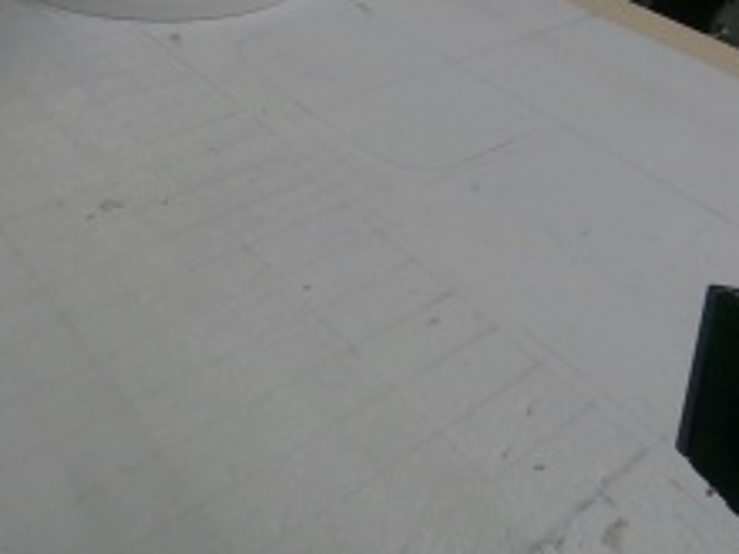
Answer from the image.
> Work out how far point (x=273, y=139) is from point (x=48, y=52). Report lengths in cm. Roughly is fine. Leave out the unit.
13
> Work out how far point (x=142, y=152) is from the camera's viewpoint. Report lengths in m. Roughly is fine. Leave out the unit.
0.30
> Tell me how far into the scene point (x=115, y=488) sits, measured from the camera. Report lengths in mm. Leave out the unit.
185
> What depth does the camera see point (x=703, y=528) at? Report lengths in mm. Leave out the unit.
211
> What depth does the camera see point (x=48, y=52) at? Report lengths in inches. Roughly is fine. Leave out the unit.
14
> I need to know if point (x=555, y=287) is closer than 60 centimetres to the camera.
Yes.
